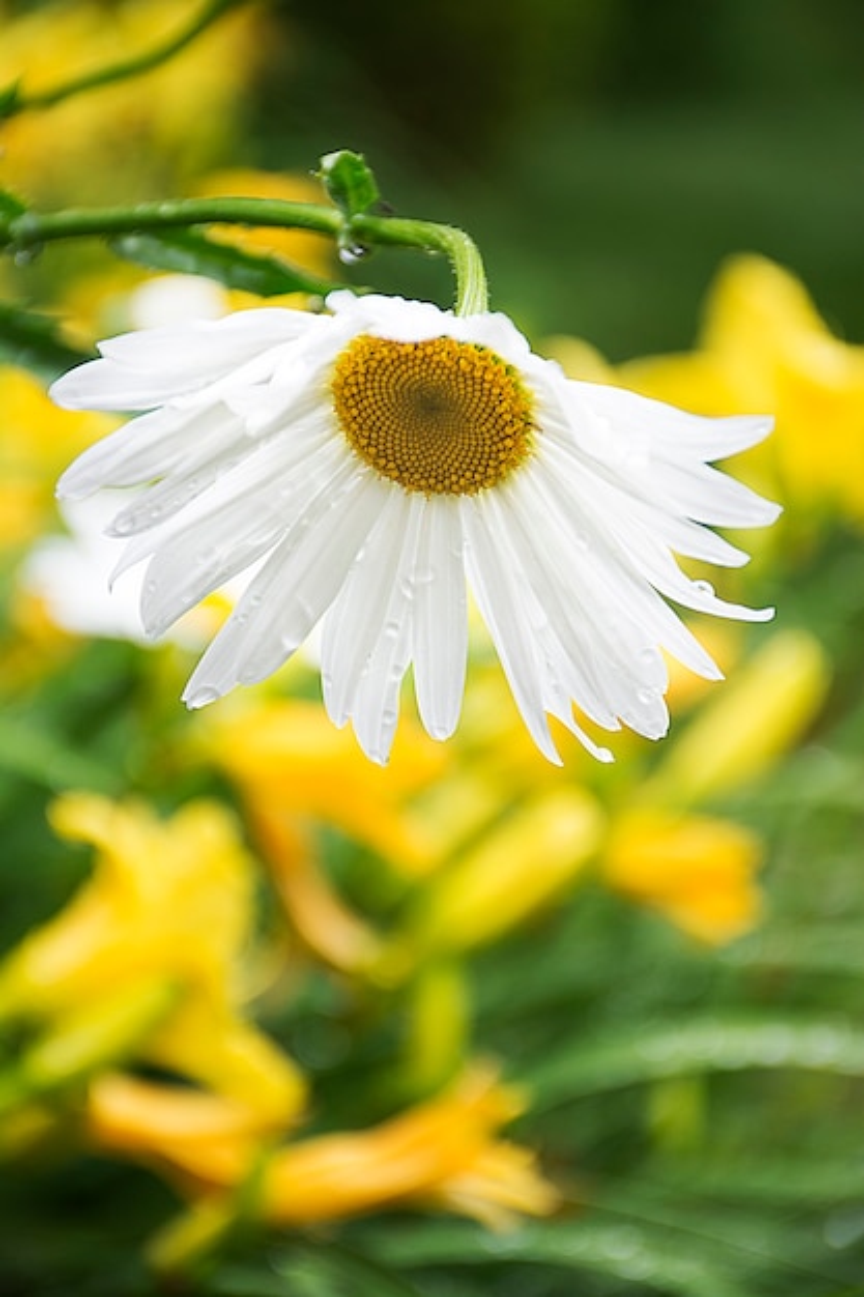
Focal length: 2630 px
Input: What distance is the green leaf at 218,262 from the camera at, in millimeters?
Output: 314 millimeters or so.
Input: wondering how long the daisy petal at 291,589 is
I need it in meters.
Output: 0.033 meters.
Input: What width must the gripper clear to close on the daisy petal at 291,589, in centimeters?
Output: About 0.9 centimeters across.
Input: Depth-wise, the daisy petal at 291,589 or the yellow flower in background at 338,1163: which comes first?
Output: That would be the daisy petal.
